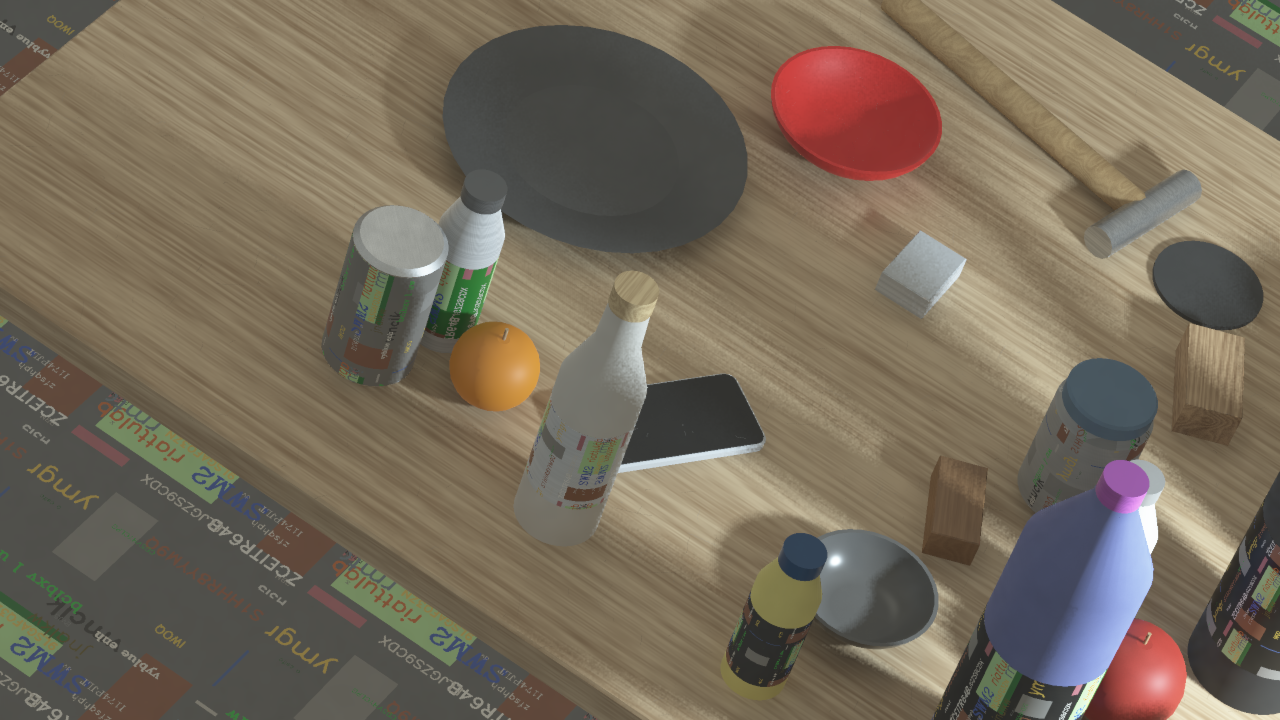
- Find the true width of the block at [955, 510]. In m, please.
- 0.04 m.
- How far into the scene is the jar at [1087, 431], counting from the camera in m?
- 3.06 m.
